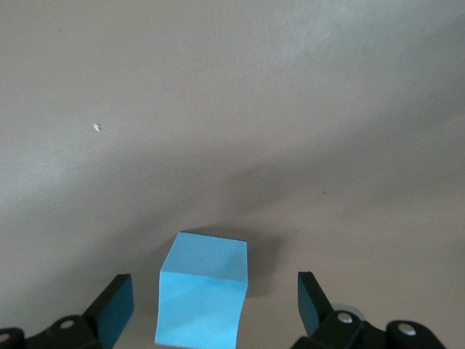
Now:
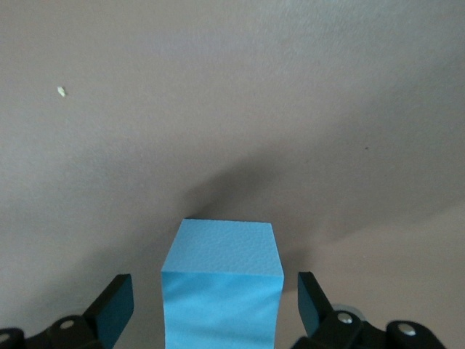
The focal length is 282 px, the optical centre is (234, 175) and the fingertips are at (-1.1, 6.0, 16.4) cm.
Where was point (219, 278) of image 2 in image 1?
[202, 282]
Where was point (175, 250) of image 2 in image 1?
[171, 257]
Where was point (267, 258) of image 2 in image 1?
[238, 269]
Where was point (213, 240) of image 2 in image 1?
[200, 251]
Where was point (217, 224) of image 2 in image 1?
[205, 239]
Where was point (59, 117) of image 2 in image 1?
[91, 146]
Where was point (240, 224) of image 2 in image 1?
[223, 240]
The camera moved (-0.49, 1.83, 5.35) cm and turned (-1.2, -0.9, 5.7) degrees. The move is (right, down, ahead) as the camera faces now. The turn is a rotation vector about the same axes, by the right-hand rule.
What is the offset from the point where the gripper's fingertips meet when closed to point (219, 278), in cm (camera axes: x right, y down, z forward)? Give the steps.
In image 1: (202, 282)
Lens distortion: small
With the camera's turn undone = (202, 282) rotated by (1.2, 0.9, -5.7) degrees = (217, 278)
Disparity in x = 217 − 219 = -2 px, too small to triangulate
Estimated depth ≈ 13.2 cm
Right of the camera = (x − centre x) × depth / focal length = (219 − 234) × 13.2 / 282 = -0.7 cm
Down from the camera = (y − centre y) × depth / focal length = (278 − 175) × 13.2 / 282 = 4.8 cm
Offset = (right, down, depth) − fingertips = (-0.7, 4.8, 13.2) − (-1.1, 6.0, 16.4) = (0.4, -1.2, -3.2) cm
Would the fingertips close on that exact spot? maybe
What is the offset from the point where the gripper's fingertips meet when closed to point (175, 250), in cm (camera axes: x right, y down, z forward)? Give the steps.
In image 1: (171, 257)
Lens distortion: small
With the camera's turn undone = (171, 257) rotated by (1.2, 0.9, -5.7) degrees = (184, 256)
Disparity in x = 184 − 175 = 9 px, too small to triangulate
Estimated depth ≈ 14.9 cm
Right of the camera = (x − centre x) × depth / focal length = (175 − 234) × 14.9 / 282 = -3.1 cm
Down from the camera = (y − centre y) × depth / focal length = (250 − 175) × 14.9 / 282 = 4.0 cm
Offset = (right, down, depth) − fingertips = (-3.1, 4.0, 14.9) − (-1.1, 6.0, 16.4) = (-2.0, -2.0, -1.5) cm
Would the fingertips close on that exact spot? no
